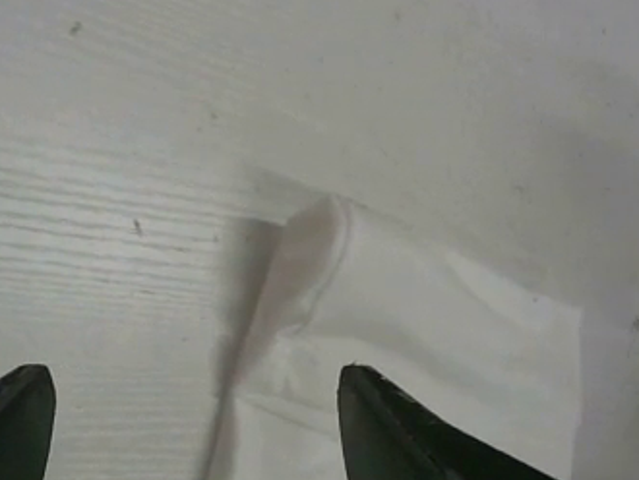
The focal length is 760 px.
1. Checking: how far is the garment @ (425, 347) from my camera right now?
31.4 centimetres
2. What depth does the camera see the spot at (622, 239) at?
43.1 centimetres
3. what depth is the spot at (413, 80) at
33.4 centimetres
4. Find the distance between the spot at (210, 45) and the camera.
26.6 centimetres
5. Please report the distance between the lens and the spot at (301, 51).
29.4 centimetres
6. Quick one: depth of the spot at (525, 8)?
39.5 centimetres
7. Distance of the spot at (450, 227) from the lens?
33.8 centimetres
